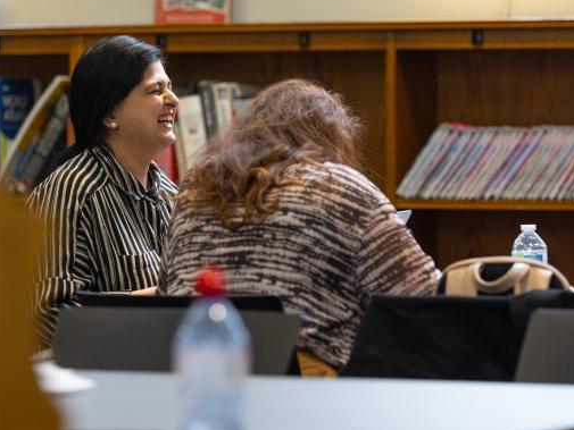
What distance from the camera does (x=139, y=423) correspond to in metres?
2.45

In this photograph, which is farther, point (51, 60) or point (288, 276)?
point (51, 60)

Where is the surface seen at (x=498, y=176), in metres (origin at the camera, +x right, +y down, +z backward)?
(0.71, -0.13, -7.64)

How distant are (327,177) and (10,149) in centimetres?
388

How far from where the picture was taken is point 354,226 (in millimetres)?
4327

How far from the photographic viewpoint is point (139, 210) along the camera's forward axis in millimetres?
5701

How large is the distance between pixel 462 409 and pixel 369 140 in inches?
224

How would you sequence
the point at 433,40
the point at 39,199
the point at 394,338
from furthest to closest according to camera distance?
the point at 433,40
the point at 39,199
the point at 394,338

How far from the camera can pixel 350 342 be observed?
14.4 ft

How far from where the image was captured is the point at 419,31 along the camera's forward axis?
747 centimetres

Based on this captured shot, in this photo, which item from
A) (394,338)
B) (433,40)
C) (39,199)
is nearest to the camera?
(394,338)

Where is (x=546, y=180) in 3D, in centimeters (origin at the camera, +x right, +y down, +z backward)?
(86, -11, -755)

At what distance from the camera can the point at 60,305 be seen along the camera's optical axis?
5.30 meters

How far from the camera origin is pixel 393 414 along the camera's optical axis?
2535 millimetres

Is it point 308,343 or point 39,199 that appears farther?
point 39,199

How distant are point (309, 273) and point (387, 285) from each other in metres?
0.15

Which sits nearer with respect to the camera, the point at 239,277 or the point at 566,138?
the point at 239,277

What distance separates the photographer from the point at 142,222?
5.69m

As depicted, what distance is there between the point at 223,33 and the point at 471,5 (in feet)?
2.90

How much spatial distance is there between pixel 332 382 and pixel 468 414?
396 mm

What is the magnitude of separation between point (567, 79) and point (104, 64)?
2471 millimetres

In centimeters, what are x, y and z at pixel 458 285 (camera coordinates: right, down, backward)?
(30, 12, -404)

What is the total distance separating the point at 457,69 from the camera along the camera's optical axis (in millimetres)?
8180
